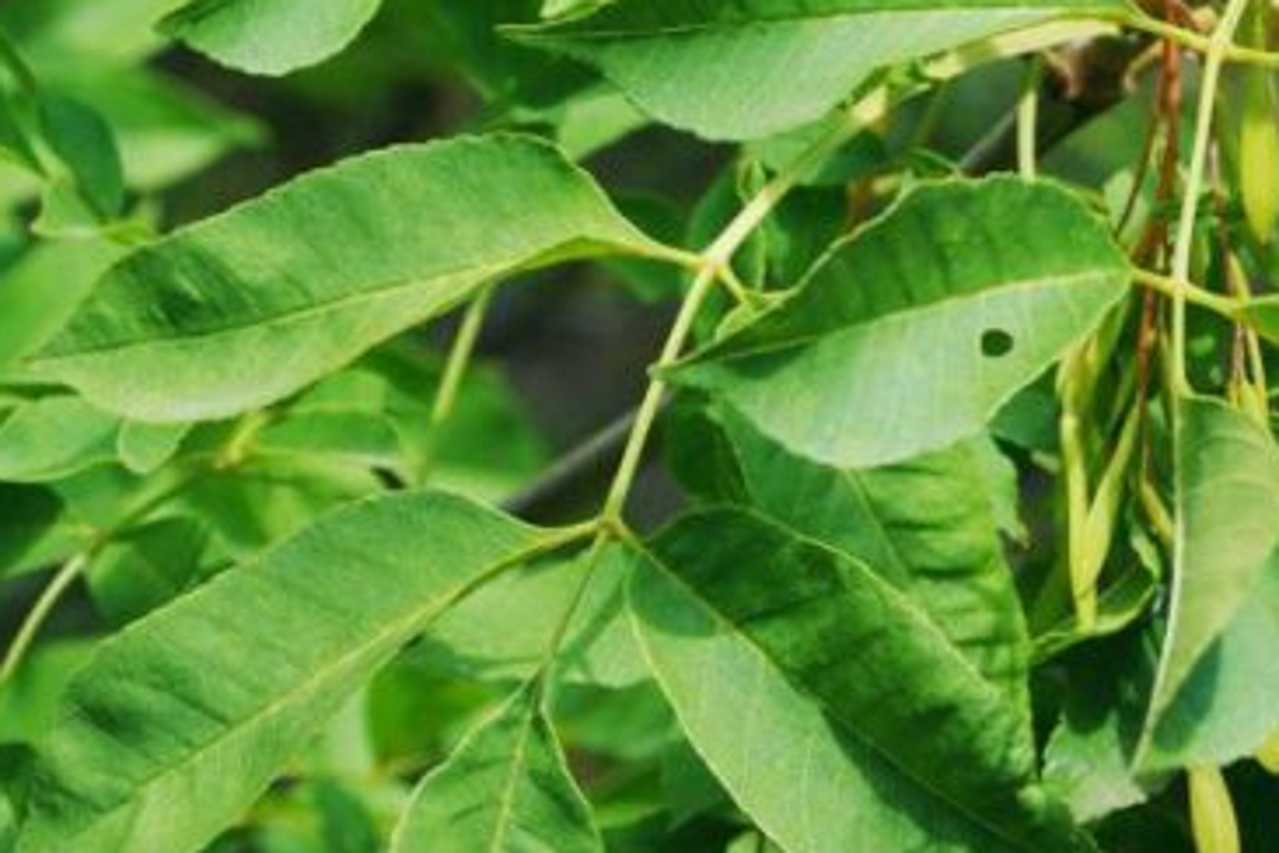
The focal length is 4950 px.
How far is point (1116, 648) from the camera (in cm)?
64.4
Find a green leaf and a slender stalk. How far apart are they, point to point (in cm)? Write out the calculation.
Green leaf: pixel (326, 270), depth ≈ 64.0 cm
Slender stalk: pixel (672, 347), depth ≈ 65.7 cm
Difference across the image ≈ 4.4 cm
Depth difference = 65.7 - 64.0 = 1.7 cm
Total distance = √(difference across the image² + depth difference²) = √(4.4² + 1.7²) = 4.7 cm
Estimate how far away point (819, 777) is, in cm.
63.1
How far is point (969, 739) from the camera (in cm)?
62.3
